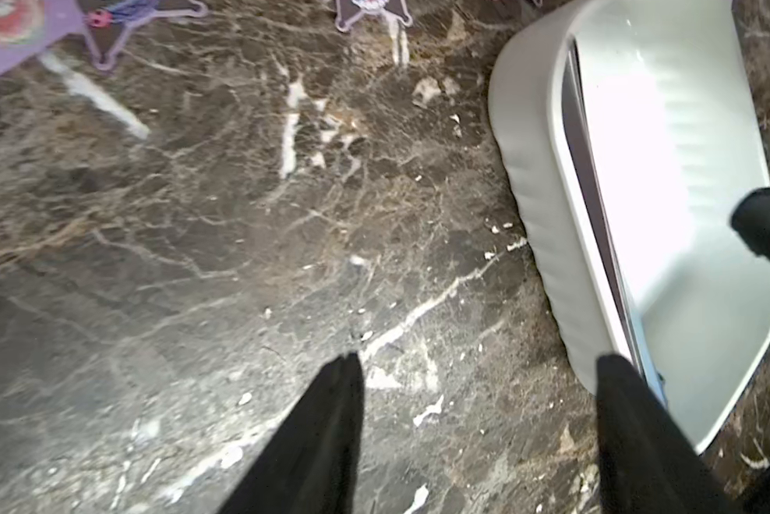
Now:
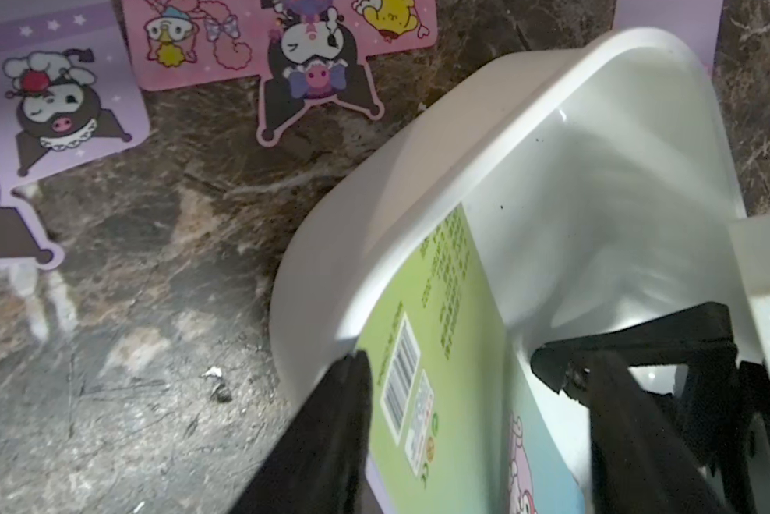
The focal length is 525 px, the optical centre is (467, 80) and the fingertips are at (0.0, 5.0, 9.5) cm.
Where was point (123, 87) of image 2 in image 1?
out of view
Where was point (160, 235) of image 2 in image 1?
[442, 31]
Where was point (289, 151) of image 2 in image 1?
[498, 10]
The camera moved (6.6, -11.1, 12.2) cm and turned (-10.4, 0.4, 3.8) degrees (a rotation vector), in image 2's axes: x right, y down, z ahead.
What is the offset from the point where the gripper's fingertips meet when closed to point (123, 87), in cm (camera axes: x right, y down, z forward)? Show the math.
Match in image 1: out of view, so can't triangulate
Estimated depth ≈ 13.5 cm
Right of the camera = (x − centre x) × depth ÷ focal length = (123 − 467) × 13.5 ÷ 525 = -8.8 cm
Down from the camera = (y − centre y) × depth ÷ focal length = (87 − 80) × 13.5 ÷ 525 = 0.2 cm
Offset = (right, down, depth) − fingertips = (-8.8, 0.2, 13.5) − (0.0, 5.0, 9.5) = (-8.8, -4.8, 4.0) cm
Between the fingers? no
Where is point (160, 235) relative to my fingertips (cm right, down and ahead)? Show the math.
Match in image 1: (442, 31)
Lens distortion: small
With the camera's turn undone = (442, 31) rotated by (10.4, -0.4, -3.8) degrees = (431, -66)
Disparity in y = -66 − 235 = -301 px
Pixels from centre = -66 − 80 = -146 px
Depth = (focal length × move down − pixels from centre × move ahead) ÷ disparity = (525 × (-11.1) − (-146) × 12.2) ÷ (-301) = (-5827.5 − (-1781.2)) ÷ (-301) = -4046.3 ÷ (-301) = 13.4 cm
Right of the camera ≈ -7.8 cm
Down from the camera ≈ 3.7 cm
Offset = (right, down, depth) − fingertips = (-7.8, 3.7, 13.4) − (0.0, 5.0, 9.5) = (-7.8, -1.3, 3.9) cm
Between the fingers? no
